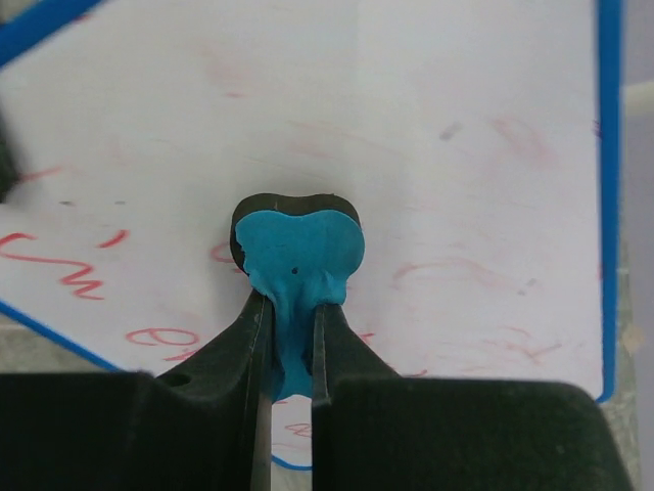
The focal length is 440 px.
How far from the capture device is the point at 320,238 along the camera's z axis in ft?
0.398

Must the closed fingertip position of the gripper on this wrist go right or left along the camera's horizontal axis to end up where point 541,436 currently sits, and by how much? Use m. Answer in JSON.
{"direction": "right", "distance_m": 0.025}

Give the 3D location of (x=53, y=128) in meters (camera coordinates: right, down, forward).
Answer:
(-0.072, -0.031, 0.114)

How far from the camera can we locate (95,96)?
0.359ft

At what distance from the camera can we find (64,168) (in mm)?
123

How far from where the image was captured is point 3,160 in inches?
4.44

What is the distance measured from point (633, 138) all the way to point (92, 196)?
1.780 ft

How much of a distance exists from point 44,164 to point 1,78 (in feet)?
0.083

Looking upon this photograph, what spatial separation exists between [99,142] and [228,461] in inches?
3.72

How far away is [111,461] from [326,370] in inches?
2.01

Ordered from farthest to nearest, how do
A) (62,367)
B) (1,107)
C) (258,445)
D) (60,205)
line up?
1. (62,367)
2. (60,205)
3. (1,107)
4. (258,445)

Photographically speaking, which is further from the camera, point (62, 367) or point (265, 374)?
point (62, 367)

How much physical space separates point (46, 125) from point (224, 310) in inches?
3.30

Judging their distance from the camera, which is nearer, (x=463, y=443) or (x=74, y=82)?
(x=463, y=443)

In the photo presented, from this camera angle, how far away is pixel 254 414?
0.274 feet

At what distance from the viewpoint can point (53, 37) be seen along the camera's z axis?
98 millimetres

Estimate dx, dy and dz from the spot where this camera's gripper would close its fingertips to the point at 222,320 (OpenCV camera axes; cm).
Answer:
(-3.1, 1.1, 2.0)

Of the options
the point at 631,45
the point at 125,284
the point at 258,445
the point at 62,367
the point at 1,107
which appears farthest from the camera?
the point at 631,45

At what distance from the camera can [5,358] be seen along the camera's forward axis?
233 mm

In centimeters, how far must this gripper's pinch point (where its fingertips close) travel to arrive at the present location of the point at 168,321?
5.5

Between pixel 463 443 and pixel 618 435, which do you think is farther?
pixel 618 435

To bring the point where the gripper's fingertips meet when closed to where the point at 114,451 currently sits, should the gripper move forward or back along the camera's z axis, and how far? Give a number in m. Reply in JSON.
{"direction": "back", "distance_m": 0.114}

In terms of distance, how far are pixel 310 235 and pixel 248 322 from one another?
0.093 ft

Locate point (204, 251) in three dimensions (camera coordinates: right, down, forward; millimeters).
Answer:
(-41, 2, 147)

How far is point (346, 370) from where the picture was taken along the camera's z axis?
0.083m

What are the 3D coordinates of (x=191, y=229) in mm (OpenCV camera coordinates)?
(-43, -5, 141)

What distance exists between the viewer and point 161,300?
16.0 cm
